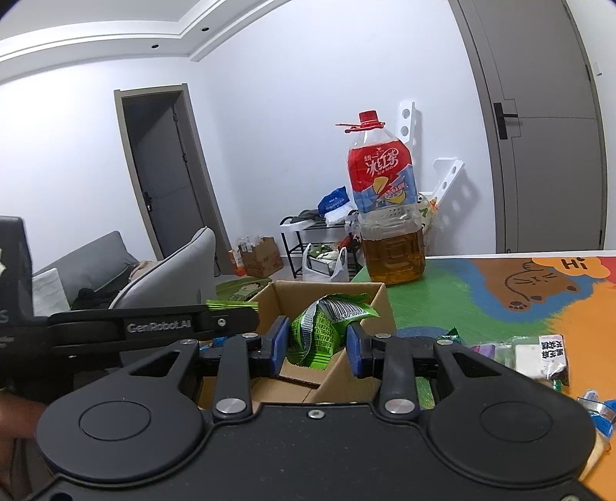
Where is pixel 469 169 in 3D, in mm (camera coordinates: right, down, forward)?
(966, -539, 1576)

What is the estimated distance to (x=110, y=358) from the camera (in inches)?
3.84

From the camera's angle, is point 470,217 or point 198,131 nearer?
point 470,217

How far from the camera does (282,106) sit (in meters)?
2.052

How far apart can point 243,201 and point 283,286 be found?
245.5cm

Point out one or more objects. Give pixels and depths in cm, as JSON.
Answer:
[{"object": "large iced tea bottle", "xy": [389, 216], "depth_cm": 44.3}, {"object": "colourful table mat", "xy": [501, 293], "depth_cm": 36.7}, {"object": "crumpled green snack packet", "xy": [316, 332], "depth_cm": 13.0}]

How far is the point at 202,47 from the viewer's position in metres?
2.063

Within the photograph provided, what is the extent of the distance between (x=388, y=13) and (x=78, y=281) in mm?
2678

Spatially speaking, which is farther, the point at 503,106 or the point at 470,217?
the point at 470,217

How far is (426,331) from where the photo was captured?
13.71 inches

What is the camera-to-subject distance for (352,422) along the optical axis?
0.053m

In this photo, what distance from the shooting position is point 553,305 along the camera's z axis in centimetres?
29.7

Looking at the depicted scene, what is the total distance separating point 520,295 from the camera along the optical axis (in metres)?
0.344

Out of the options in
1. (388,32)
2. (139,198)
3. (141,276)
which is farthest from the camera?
(139,198)

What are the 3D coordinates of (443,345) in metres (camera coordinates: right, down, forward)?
(0.043, 0.031, 0.087)

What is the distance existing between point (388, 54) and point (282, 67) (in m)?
0.856

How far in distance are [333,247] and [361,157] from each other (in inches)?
61.30

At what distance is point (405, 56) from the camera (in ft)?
4.796
